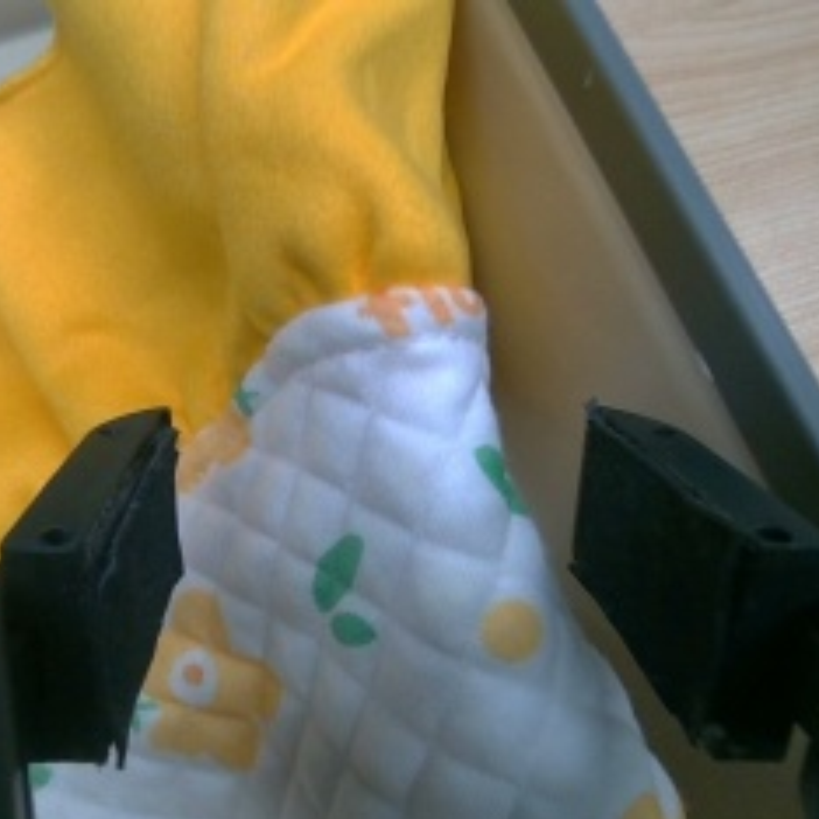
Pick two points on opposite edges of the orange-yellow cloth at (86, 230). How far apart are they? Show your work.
Physical span ~ 7.1 cm
Edges: (1, 88), (203, 424)
Apparent span = sqrt((203 - 1)**2 + (424 - 88)**2) = 392 px
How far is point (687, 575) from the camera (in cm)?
7.5
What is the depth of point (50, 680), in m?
0.07
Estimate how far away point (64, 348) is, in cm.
13.4
